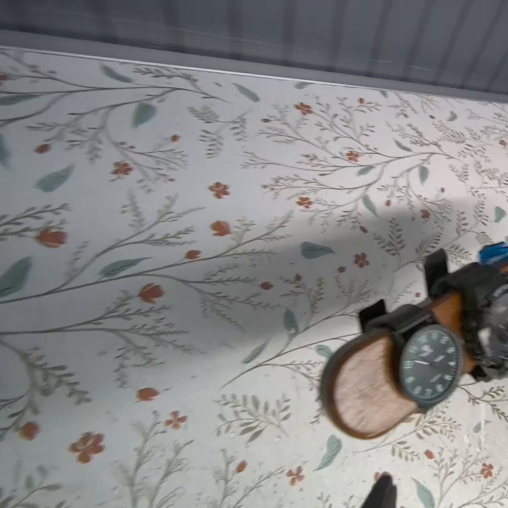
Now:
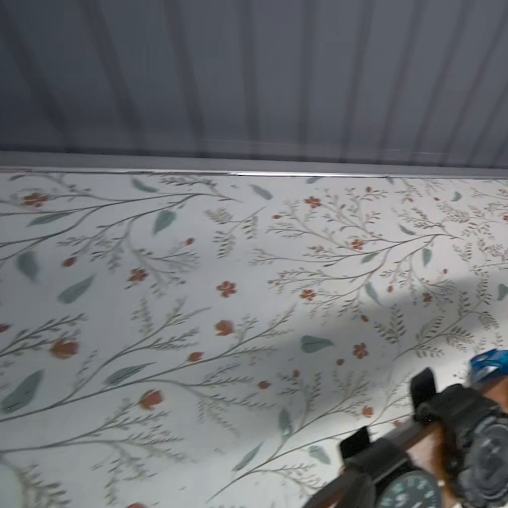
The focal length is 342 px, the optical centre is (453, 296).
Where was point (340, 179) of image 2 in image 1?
[331, 88]
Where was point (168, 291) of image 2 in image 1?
[157, 187]
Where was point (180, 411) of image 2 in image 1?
[182, 306]
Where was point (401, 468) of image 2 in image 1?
[426, 321]
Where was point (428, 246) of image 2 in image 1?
[424, 164]
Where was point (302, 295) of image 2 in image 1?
[299, 202]
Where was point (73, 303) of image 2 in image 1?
[54, 191]
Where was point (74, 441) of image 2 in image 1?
[76, 328]
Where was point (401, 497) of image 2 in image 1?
[426, 348]
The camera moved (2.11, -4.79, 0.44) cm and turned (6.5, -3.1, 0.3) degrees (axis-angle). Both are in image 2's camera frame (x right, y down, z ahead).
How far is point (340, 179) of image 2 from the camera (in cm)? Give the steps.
Same point in image 1: (331, 88)
Lens distortion: small, but non-square pixels can throw off triangulation
Depth ≈ 46.1 cm
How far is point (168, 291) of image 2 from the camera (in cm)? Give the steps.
Same point in image 1: (157, 187)
Lens distortion: small, but non-square pixels can throw off triangulation
Depth ≈ 31.5 cm
